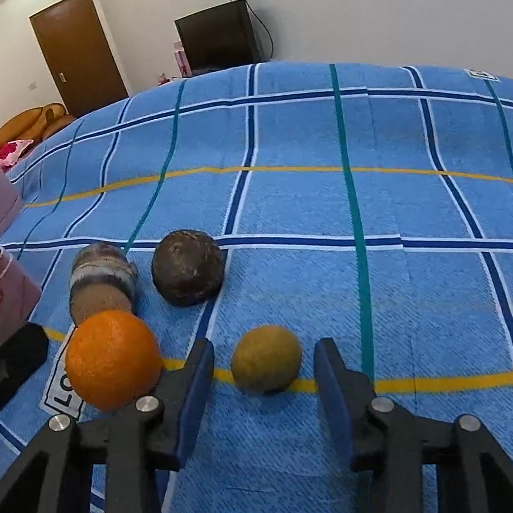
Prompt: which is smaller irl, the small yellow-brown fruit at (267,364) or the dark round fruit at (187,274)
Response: small yellow-brown fruit

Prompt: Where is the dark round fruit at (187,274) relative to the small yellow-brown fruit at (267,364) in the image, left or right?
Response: left

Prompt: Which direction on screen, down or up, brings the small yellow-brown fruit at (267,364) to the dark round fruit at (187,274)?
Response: up

